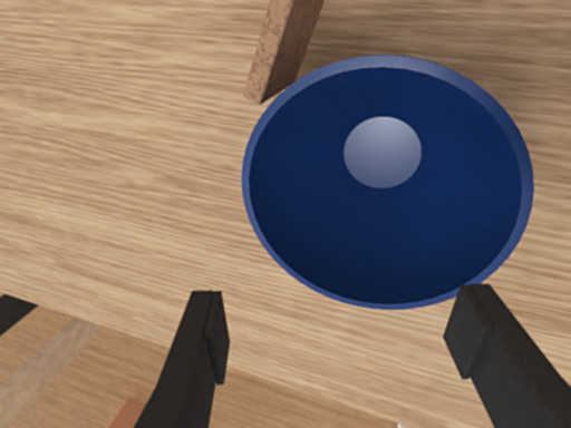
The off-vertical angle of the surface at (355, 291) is 5 degrees.
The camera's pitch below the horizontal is 55 degrees.
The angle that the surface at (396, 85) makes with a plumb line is 34 degrees.
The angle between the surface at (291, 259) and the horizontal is 84 degrees.
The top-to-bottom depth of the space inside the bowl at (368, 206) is 3.0 in.
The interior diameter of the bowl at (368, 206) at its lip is 5.3 in.
